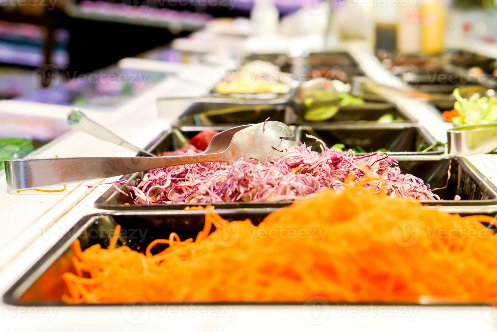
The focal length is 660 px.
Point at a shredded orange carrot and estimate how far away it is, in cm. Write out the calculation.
Pixel: (43, 190)
Opposite edges: (16, 191), (65, 189)
Size in the image = √((65 - 16)² + (191 - 189)²) = 49 px
Real size ≈ 3.9 cm
Depth = focal length · real size / size in the image = 660 · 3.9 / 49 = 52.5 cm
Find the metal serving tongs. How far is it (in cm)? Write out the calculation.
Pixel: (110, 167)
Opposite edges: (7, 179), (291, 137)
Size in the image = √((291 - 7)² + (179 - 137)²) = 287 px
Real size ≈ 22.3 cm
Depth = focal length · real size / size in the image = 660 · 22.3 / 287 = 51.3 cm
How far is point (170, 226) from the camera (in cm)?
46.9
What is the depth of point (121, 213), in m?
0.469
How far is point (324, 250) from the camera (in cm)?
39.0
